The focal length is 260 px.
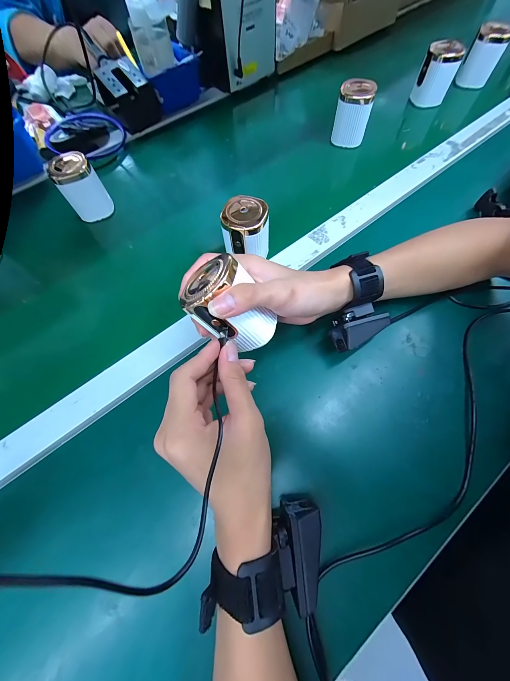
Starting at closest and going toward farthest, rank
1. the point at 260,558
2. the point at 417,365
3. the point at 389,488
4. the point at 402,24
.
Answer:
the point at 260,558, the point at 389,488, the point at 417,365, the point at 402,24

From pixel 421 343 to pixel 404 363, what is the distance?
3.4 cm

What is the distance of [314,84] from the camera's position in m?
0.574

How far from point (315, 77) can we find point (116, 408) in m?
0.774

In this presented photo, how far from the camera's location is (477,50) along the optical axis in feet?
1.515

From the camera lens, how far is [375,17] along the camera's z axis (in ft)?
1.898

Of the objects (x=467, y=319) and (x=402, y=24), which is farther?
(x=402, y=24)

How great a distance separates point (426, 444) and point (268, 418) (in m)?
0.161

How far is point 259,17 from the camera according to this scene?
18.43 inches

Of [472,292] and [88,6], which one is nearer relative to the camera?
[472,292]

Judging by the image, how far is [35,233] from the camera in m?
0.512

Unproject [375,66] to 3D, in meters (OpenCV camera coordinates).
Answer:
(0.299, -0.677, 0.636)

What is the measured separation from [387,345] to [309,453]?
15.4cm

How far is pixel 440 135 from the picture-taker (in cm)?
58.7

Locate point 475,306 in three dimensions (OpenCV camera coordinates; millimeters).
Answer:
(269, -41, 314)

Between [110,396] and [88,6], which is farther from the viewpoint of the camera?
[88,6]

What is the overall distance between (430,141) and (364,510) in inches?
31.01

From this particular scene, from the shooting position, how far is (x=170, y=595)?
1.023ft

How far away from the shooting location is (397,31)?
64.4 cm

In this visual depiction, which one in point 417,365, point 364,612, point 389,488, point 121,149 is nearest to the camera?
point 364,612

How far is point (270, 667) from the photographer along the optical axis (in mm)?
164

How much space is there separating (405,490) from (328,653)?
14.1cm

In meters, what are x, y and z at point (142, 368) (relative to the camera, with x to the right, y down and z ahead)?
(-0.133, 0.033, 0.305)
